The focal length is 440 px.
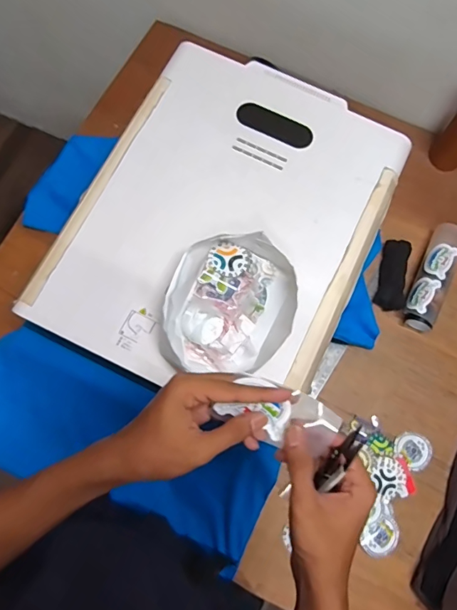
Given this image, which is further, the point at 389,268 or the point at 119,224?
the point at 389,268

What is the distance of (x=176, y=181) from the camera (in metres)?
0.647

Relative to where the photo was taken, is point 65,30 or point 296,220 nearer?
point 296,220

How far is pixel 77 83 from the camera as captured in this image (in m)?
1.825

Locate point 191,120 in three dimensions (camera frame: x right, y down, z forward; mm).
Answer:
(-57, -280, 669)

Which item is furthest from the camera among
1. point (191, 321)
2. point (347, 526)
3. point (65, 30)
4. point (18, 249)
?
point (65, 30)

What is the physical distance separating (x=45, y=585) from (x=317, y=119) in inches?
26.07

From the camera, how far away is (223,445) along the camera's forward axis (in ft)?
1.224

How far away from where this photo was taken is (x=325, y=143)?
0.669 m

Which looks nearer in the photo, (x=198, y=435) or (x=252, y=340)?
(x=198, y=435)

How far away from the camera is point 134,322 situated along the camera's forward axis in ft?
1.921

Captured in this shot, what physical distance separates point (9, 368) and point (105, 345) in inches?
8.55

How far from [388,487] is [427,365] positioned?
8.51 inches

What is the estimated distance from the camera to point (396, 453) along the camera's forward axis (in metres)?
0.713

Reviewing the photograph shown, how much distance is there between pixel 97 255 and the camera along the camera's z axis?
616mm

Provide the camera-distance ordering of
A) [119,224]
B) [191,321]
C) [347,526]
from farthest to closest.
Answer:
[119,224], [191,321], [347,526]

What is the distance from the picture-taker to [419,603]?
2.158 ft

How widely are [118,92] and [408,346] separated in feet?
2.447

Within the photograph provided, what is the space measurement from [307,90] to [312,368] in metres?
0.431

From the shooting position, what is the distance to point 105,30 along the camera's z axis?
1.698m

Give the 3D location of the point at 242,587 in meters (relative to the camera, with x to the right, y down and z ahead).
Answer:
(0.021, 0.422, 0.659)

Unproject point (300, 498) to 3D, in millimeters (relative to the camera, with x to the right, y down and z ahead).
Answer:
(59, 160, 365)

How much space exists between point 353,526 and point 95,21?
6.211 feet
